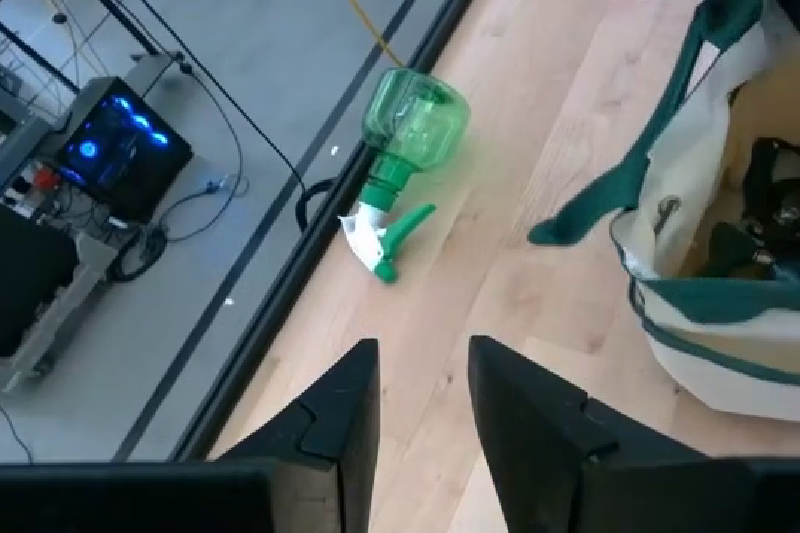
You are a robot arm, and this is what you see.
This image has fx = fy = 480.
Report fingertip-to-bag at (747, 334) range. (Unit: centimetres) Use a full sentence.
The bag is located 17.5 cm from the end effector's fingertips.

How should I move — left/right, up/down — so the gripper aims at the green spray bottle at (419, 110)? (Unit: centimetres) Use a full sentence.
Lining up the fingers on the green spray bottle means moving them 2.6 cm to the right and 4.3 cm up.

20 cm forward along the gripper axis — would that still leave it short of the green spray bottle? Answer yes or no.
yes

